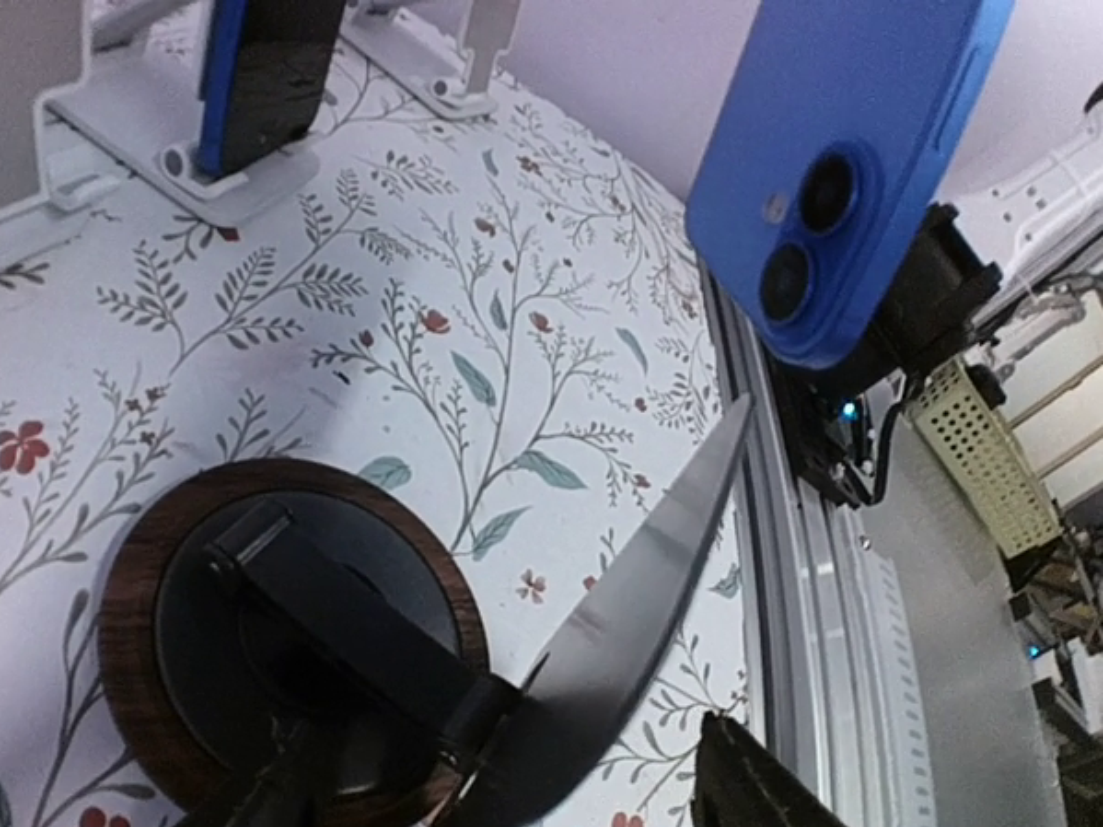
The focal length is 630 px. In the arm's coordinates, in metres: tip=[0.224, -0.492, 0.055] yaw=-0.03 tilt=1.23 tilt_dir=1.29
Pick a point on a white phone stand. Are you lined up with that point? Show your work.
White phone stand: pixel (139, 105)
Going straight down, the gripper lands at: (455, 765)
Error right in the image: about -0.137 m
Error up in the image: about 0.187 m
Image right, in the arm's axes = (cos(yaw), sin(yaw)) = (cos(-0.03), sin(-0.03)) = (1.000, -0.030)
Image up, in the arm's axes = (-sin(yaw), cos(yaw)) = (0.030, 1.000)
Move = error right * image right + error up * image up = -0.137 * (1.000, -0.030) + 0.187 * (0.030, 1.000) = (-0.131, 0.191) m
New position = tip + move = (0.224, -0.492) + (-0.131, 0.191) = (0.093, -0.301) m
Length of the move = sqrt((-0.131)^2 + 0.191^2) = 0.232 m
Lined up (within 0.02 m)? 0.232 >= 0.02, so no
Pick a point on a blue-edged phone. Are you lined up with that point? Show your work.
Blue-edged phone: pixel (851, 96)
Going straight down, the gripper lands at: (455, 765)
Error right in the image: about 0.006 m
Error up in the image: about 0.078 m
Image right, in the arm's axes = (cos(yaw), sin(yaw)) = (cos(-0.03), sin(-0.03)) = (1.000, -0.030)
Image up, in the arm's axes = (-sin(yaw), cos(yaw)) = (0.030, 1.000)
Move = error right * image right + error up * image up = 0.006 * (1.000, -0.030) + 0.078 * (0.030, 1.000) = (0.008, 0.078) m
New position = tip + move = (0.224, -0.492) + (0.008, 0.078) = (0.232, -0.414) m
Length of the move = sqrt(0.008^2 + 0.078^2) = 0.078 m
Lined up (within 0.02 m)? 0.078 >= 0.02, so no
